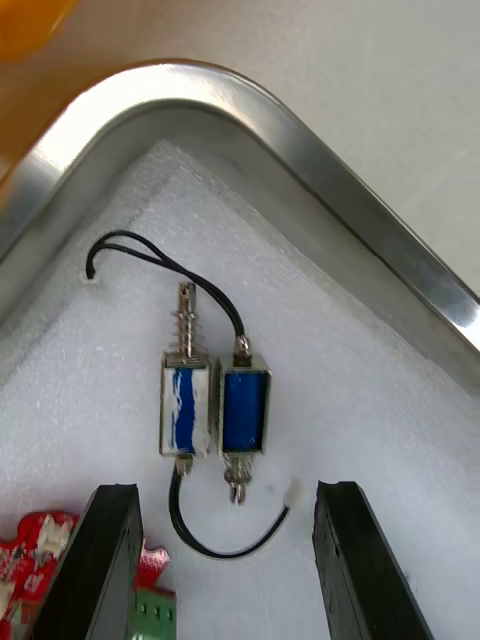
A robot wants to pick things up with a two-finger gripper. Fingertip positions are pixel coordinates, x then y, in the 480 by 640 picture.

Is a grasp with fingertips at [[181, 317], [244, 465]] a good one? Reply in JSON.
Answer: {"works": false, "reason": "slips"}

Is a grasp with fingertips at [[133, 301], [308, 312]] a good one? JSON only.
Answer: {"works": false, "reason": "misses"}

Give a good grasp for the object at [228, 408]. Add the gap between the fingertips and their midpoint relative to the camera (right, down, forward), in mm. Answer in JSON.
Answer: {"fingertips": [[125, 404], [294, 413]], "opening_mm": 57, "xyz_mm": [-6, 33, 132]}

